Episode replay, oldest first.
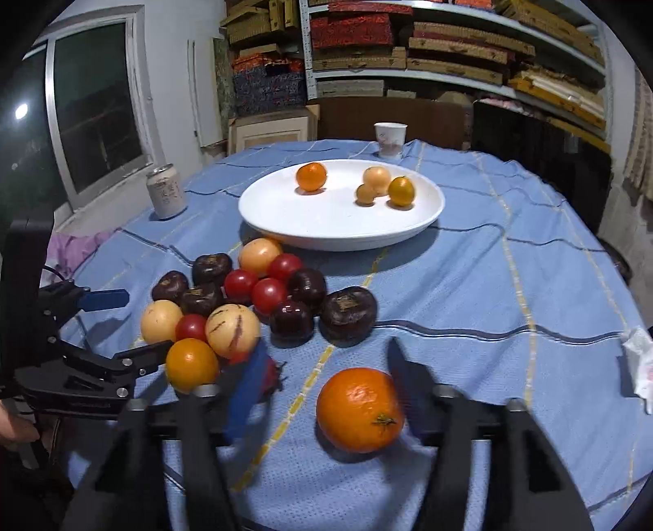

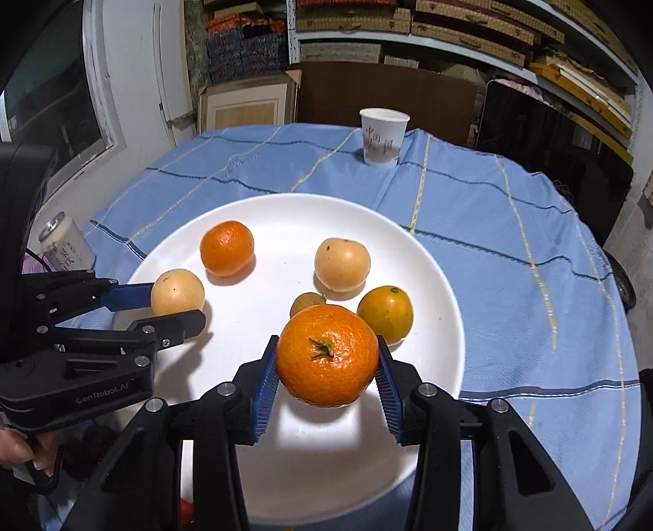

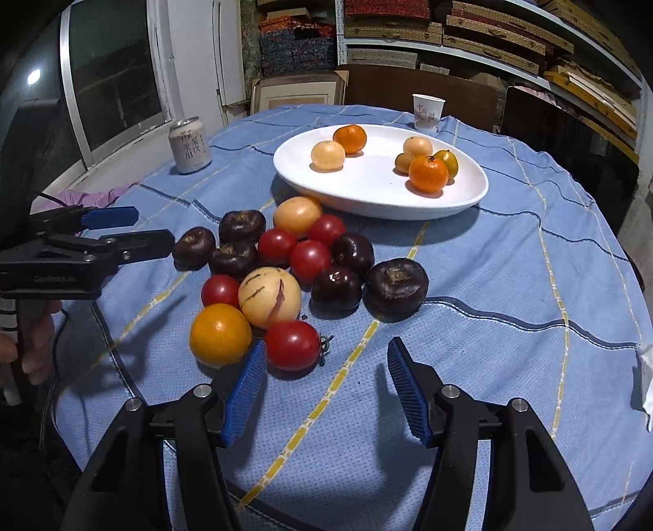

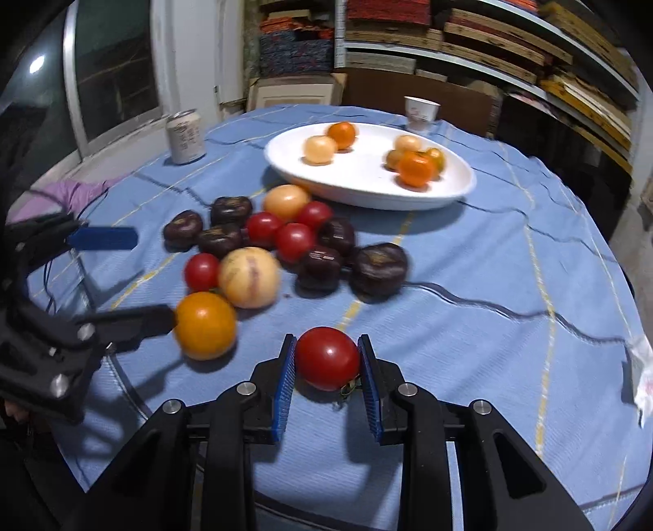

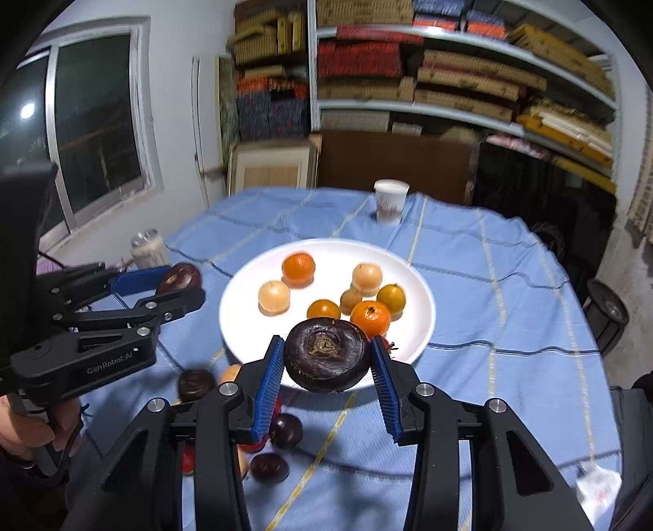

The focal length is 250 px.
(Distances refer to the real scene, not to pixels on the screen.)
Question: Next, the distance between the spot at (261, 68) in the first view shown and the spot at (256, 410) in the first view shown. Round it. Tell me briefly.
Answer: approx 1.86 m

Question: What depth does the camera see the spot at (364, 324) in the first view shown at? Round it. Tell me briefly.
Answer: The depth is 0.17 m.

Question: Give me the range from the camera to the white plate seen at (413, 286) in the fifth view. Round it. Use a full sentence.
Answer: The camera is 0.32 m from the white plate seen at (413, 286) in the fifth view.

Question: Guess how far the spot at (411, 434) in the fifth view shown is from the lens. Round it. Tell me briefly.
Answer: Around 0.06 m.

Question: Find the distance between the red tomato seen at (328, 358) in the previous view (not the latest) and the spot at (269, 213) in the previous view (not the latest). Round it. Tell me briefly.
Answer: About 0.13 m, straight-line.

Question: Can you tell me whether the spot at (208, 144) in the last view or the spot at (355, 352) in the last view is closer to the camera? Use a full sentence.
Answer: That would be the spot at (355, 352) in the last view.

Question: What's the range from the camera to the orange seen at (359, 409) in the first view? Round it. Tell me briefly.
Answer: It's 0.09 m away.

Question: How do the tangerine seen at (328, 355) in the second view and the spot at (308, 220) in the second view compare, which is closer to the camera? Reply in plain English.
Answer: The tangerine seen at (328, 355) in the second view, it seems.

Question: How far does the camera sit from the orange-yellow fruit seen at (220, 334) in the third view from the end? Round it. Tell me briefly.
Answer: 0.12 m.

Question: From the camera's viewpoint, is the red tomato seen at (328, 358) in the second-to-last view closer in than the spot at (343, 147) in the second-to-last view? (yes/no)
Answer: Yes.

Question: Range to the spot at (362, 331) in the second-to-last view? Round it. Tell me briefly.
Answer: Somewhere near 0.15 m.

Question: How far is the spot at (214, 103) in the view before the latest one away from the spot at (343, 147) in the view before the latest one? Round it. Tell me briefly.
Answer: 1.44 m or so.

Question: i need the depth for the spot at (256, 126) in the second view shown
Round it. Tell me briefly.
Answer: Estimated at 0.50 m.

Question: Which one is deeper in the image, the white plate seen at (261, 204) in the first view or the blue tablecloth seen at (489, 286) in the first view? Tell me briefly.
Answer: The white plate sits farther back.

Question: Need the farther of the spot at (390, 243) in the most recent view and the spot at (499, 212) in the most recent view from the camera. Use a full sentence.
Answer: The more distant is the spot at (499, 212) in the most recent view.

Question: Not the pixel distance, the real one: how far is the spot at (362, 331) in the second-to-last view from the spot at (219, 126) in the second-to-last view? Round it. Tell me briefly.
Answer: 0.58 m or so.

